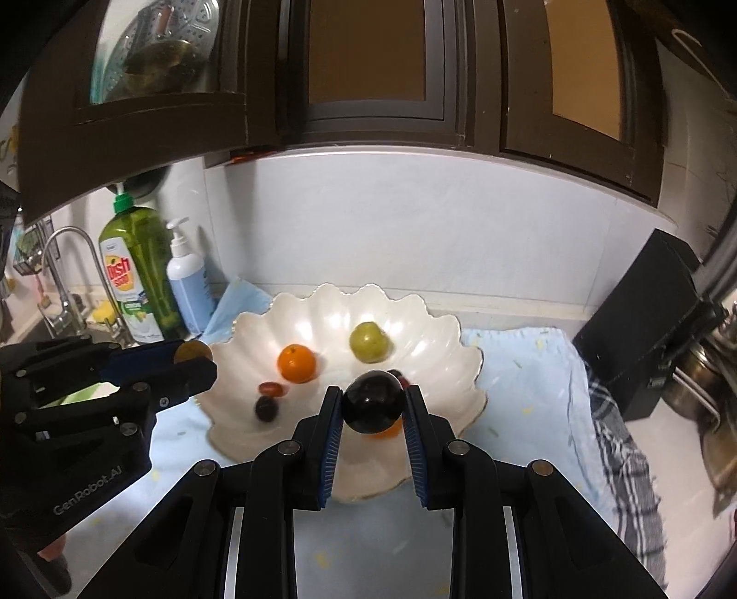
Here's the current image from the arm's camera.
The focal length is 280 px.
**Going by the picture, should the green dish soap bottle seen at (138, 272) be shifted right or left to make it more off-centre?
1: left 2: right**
1

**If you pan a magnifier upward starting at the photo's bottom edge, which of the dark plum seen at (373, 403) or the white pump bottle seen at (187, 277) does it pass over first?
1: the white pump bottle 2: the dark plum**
2

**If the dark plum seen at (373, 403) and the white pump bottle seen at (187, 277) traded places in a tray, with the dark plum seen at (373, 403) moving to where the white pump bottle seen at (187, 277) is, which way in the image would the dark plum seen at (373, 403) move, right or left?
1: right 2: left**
2

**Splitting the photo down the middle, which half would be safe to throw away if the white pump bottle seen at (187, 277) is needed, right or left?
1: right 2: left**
1

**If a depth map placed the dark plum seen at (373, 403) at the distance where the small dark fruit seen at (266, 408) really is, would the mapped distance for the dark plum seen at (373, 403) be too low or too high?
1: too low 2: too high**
2

